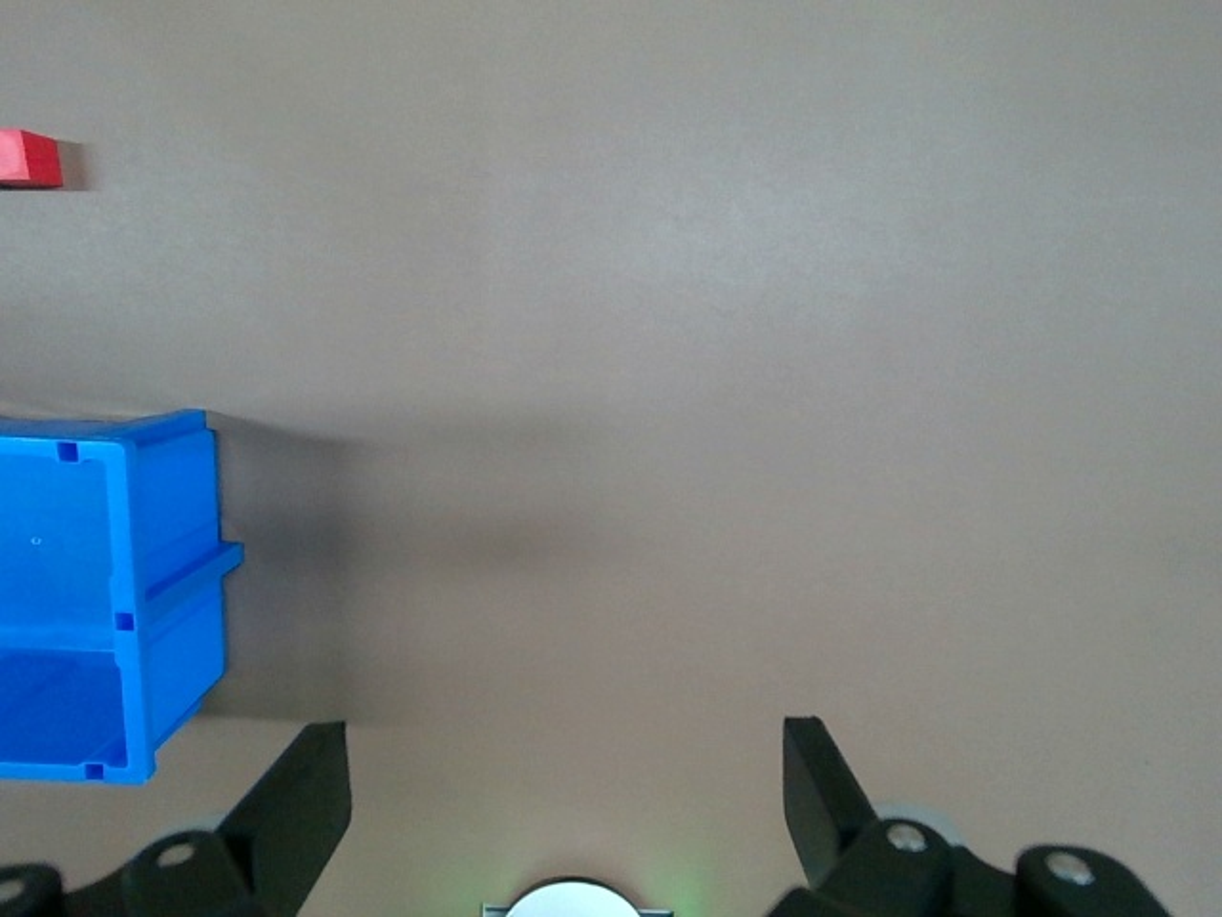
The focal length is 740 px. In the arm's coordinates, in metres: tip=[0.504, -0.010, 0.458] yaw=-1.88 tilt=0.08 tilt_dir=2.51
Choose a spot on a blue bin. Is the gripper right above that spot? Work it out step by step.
Blue bin: at (117, 558)
Going straight down, the gripper lands at: (610, 428)
Offset right in the image: about -0.322 m
Offset up in the image: about -0.060 m
Image right, in the arm's axes = (cos(yaw), sin(yaw)) = (cos(-1.88), sin(-1.88)) = (-0.304, -0.953)
Image up, in the arm's axes = (-sin(yaw), cos(yaw)) = (0.953, -0.304)
Move = offset right * image right + offset up * image up = -0.322 * (-0.304, -0.953) + (-0.060) * (0.953, -0.304) = (0.041, 0.325) m
Target = tip + move = (0.504, -0.010) + (0.041, 0.325) = (0.545, 0.315) m
Length of the move = sqrt(0.041^2 + 0.325^2) = 0.328 m
Lined up (within 0.02 m)? 0.328 >= 0.02, so no
